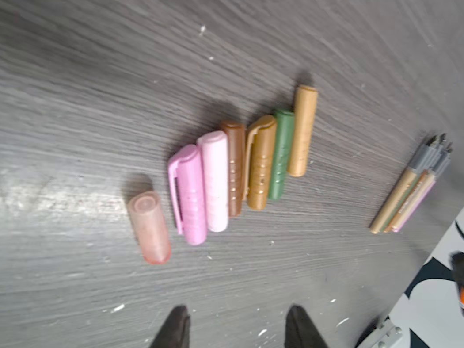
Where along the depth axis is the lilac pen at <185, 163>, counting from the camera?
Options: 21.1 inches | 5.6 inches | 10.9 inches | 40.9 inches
5.6 inches
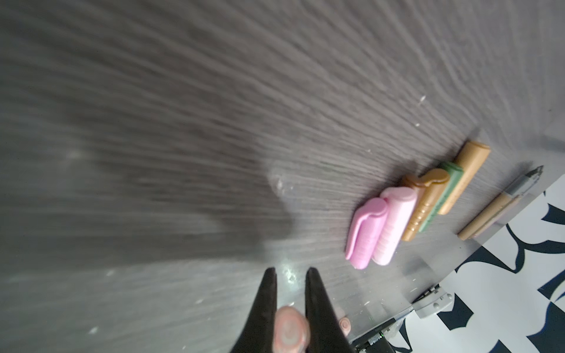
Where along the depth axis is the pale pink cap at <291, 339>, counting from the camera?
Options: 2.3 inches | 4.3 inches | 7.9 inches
2.3 inches
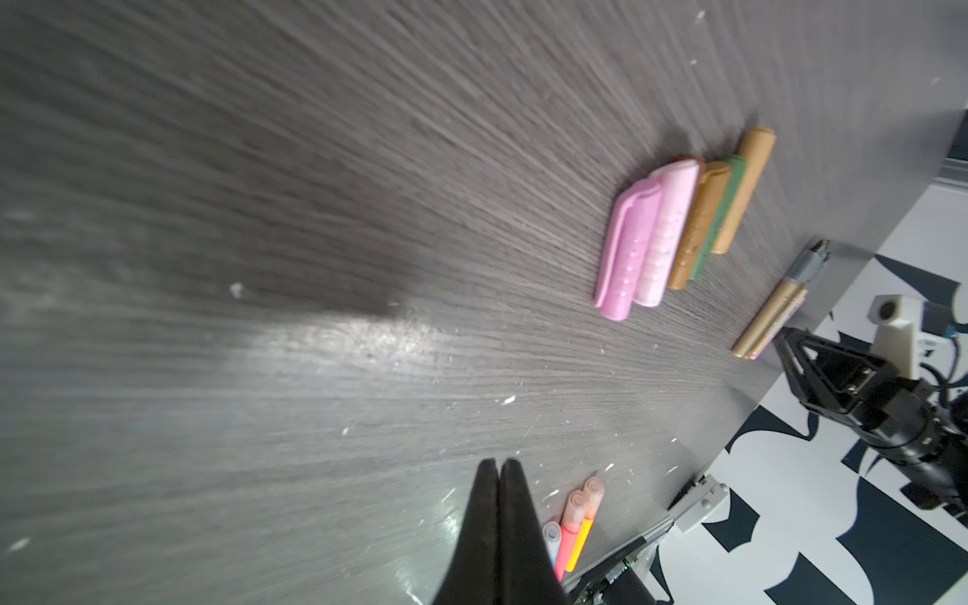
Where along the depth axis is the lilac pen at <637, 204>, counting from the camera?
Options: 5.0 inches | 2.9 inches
5.0 inches
